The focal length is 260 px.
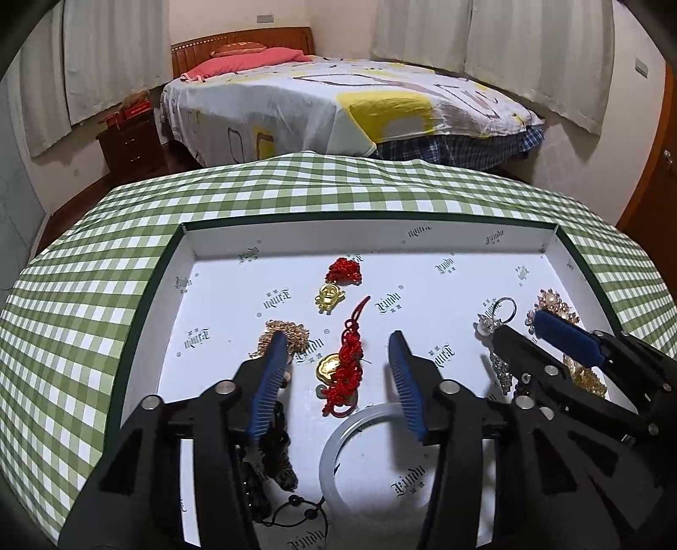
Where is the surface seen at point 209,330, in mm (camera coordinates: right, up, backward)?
(-83, -37, -150)

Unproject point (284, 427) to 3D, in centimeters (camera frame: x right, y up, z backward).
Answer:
(-2.7, -7.7, -11.2)

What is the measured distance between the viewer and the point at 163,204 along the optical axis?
0.24 m

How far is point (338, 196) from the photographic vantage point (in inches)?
9.43

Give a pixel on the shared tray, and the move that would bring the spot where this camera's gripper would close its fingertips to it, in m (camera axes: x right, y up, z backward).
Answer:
(550, 237), offset (0.209, 0.070, -0.063)

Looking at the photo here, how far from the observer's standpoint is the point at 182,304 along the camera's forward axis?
0.16 meters

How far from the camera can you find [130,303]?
0.527 ft

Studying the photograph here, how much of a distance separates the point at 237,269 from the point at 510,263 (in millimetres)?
227

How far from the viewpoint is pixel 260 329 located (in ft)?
0.50

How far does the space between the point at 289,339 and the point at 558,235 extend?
0.26m

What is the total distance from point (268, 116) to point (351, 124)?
220mm

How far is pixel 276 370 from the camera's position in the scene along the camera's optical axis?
95mm

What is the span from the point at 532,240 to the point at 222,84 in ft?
2.75

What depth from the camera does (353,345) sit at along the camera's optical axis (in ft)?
0.43

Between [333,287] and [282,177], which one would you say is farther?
[282,177]

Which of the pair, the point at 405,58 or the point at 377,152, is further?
the point at 405,58

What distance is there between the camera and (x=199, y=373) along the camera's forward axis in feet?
0.43

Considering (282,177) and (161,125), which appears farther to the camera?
(161,125)
